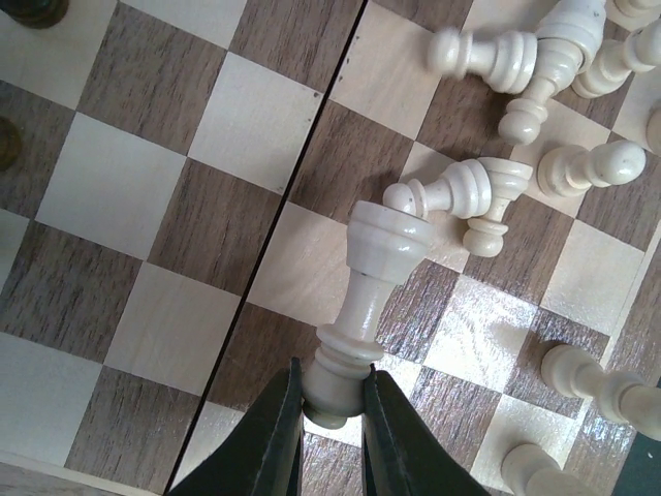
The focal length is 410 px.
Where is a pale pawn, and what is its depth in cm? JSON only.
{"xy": [503, 61], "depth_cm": 10.8}
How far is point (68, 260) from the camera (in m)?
0.107
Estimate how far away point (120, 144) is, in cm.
10.6
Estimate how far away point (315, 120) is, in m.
0.113
